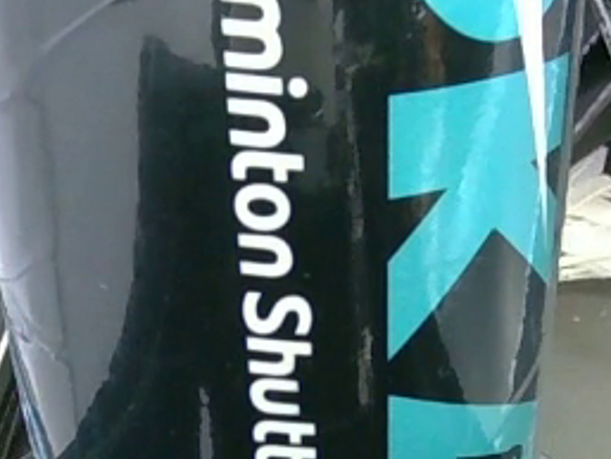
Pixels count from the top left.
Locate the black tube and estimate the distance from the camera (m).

[229, 255], 0.080 meters

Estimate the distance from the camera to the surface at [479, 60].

0.078 meters.

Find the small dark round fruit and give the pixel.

I don't see any small dark round fruit in this image.

